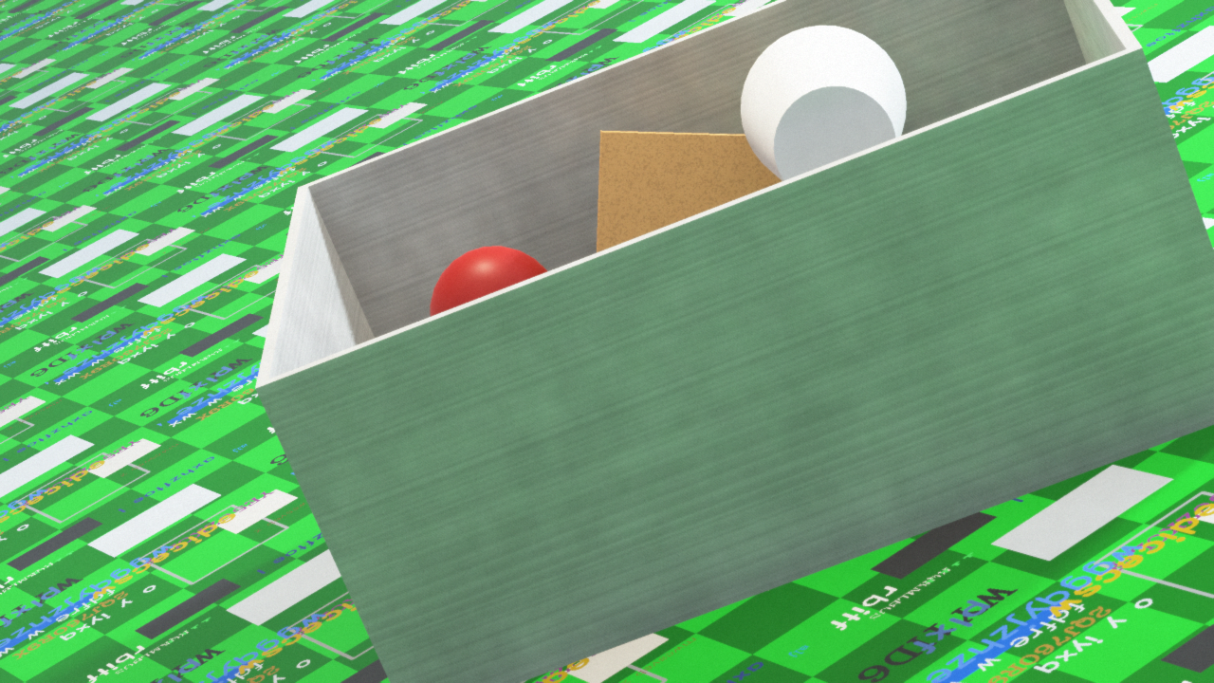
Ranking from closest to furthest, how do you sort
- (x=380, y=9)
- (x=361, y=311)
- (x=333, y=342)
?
(x=333, y=342) < (x=361, y=311) < (x=380, y=9)

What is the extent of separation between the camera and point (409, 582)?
1.495 meters

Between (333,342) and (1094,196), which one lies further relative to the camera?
(333,342)

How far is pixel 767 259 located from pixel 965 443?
4.74 inches

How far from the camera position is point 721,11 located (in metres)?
2.447

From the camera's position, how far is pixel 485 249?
62.99 inches

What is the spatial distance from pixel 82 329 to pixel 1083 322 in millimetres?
1027

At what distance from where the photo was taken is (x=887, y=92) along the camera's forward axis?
1.519 m

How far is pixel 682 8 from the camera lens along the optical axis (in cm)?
250.1

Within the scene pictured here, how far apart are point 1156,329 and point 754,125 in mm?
207

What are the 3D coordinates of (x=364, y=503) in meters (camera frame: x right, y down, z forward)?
(-0.105, 0.070, 1.482)

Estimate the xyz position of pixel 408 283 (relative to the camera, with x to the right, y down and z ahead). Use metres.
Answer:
(-0.102, -0.030, 1.759)

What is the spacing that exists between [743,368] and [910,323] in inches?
2.89

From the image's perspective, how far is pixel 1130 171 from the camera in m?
1.442

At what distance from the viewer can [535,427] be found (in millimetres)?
1473

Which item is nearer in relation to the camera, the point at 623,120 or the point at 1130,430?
the point at 1130,430

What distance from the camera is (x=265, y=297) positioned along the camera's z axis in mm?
2226
